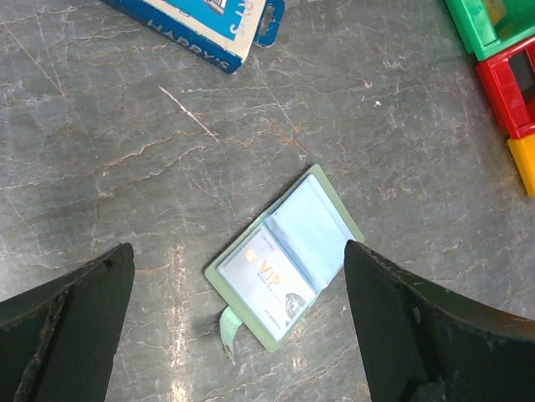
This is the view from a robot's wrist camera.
Prompt: In gripper-forward terms, how far away is the blue-and-white box seen at 208,8 from the tips? (Unit: m) Roughly is fine.
Response: Roughly 0.24 m ahead of the tips.

Prompt: Is the arm lined up on the blue-and-white box seen at 208,8, give or take 0.043 m?
Response: yes

Prompt: left/right distance from the fingertips to the credit card seen at 260,271
(Unit: m) Roughly is fine.
Response: It's 0.02 m to the right.

Prompt: Given the gripper's current pointing direction, how far ahead of the fingertips is the credit card seen at 260,271? (Unit: m) Roughly is fine.
Response: 0.09 m forward.

